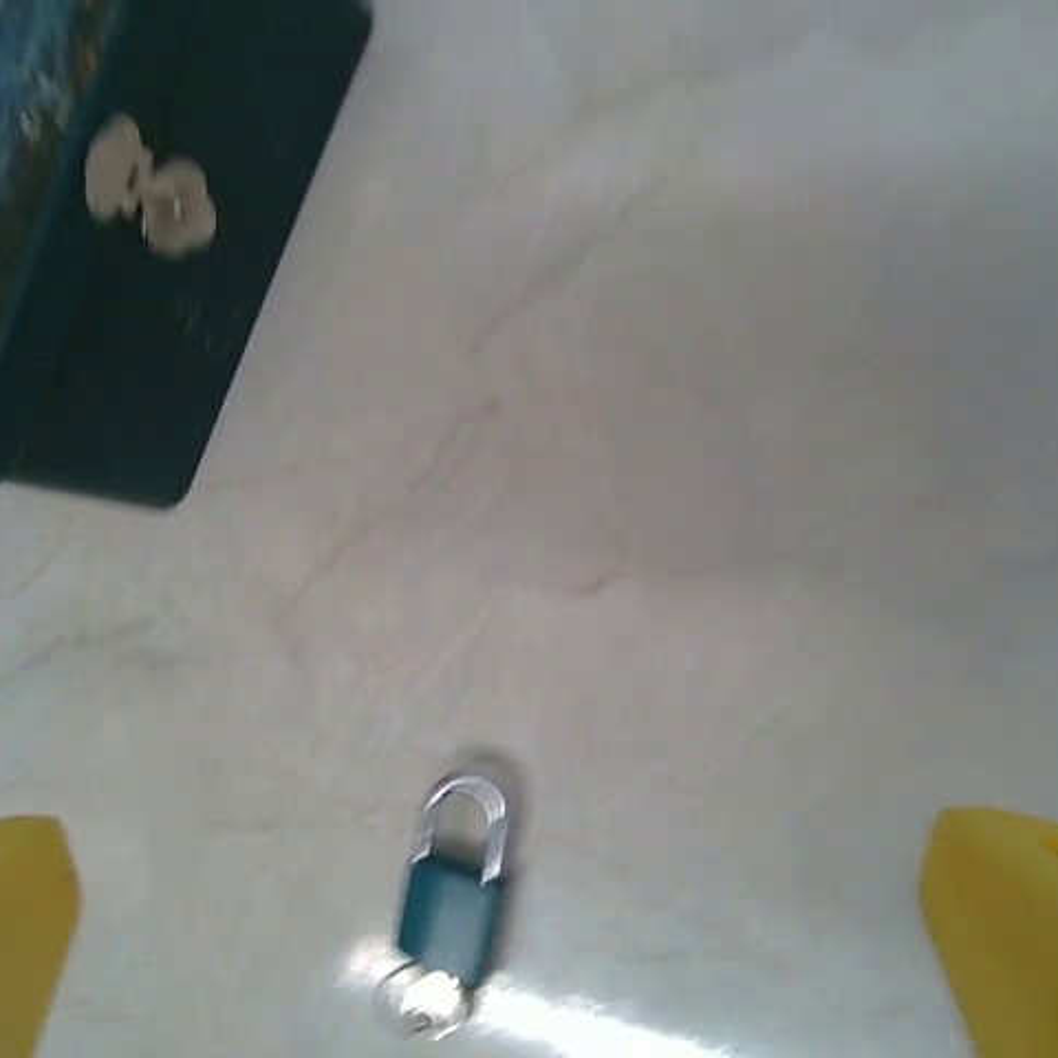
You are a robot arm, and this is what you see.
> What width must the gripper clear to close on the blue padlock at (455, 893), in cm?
Somewhere near 2.4 cm.
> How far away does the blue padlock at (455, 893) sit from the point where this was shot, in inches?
Roughly 8.1 in from the viewpoint.
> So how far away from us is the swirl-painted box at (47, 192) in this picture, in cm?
About 19.6 cm.
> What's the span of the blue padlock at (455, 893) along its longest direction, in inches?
It's 1.9 in long.
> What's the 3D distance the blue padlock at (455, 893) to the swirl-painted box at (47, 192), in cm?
Straight line: 18.9 cm.
